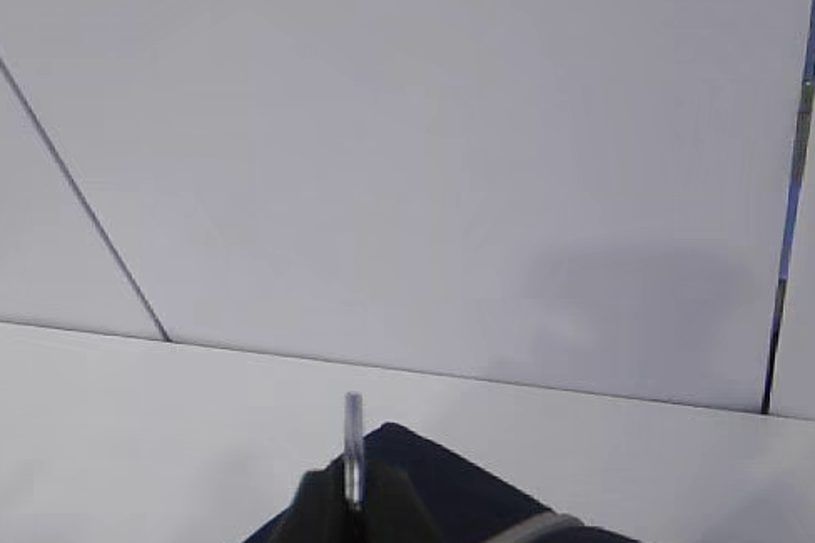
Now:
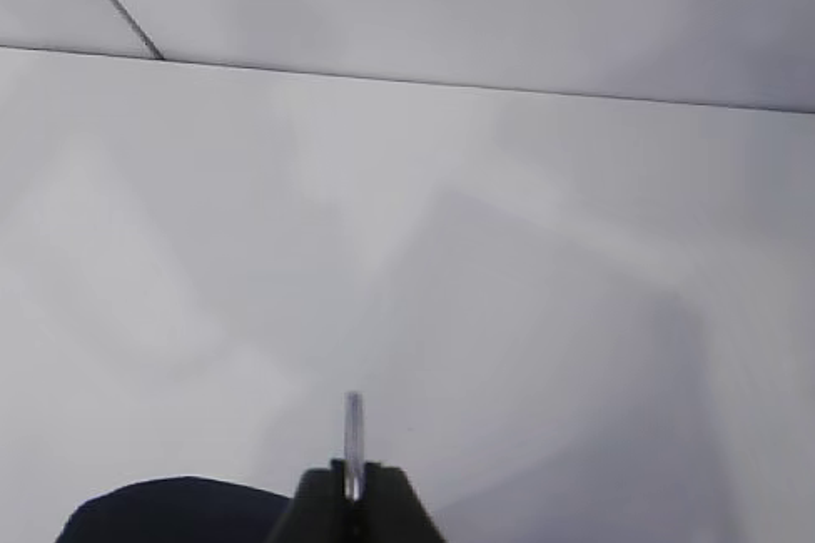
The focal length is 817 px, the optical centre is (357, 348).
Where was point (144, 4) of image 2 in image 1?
[163, 295]
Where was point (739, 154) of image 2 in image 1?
[655, 434]
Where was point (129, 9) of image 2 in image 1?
[148, 299]
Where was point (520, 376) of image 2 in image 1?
out of view
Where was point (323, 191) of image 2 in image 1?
[306, 451]
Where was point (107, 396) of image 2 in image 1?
out of view
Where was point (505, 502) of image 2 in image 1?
out of view
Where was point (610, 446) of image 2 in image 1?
out of view
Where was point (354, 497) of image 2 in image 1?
on the gripper
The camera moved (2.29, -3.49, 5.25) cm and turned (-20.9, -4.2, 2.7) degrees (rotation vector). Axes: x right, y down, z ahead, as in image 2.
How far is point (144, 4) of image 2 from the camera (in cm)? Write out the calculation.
Match in image 1: (163, 295)
Lens distortion: small
Corrected for the turn = (163, 295) rotated by (20.9, 4.2, -2.7) degrees = (201, -14)
Parallax in x = 201 - 144 = 57 px
Pixels from centre = 201 - 357 = -156 px
Depth = (focal length · move right - pixels from centre · move ahead) / parallax = (817 · 2.29 - (-156) · 5.25) / 57 = (1870.93 - (-819)) / 57 = 2689.93 / 57 = 47.2 cm
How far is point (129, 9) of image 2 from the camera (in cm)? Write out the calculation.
Match in image 1: (148, 299)
Lens distortion: small
Corrected for the turn = (148, 299) rotated by (20.9, 4.2, -2.7) degrees = (186, -8)
Parallax in x = 186 - 129 = 57 px
Pixels from centre = 186 - 357 = -171 px
Depth = (focal length · move right - pixels from centre · move ahead) / parallax = (817 · 2.29 - (-171) · 5.25) / 57 = (1870.93 - (-897.75)) / 57 = 2768.68 / 57 = 48.6 cm
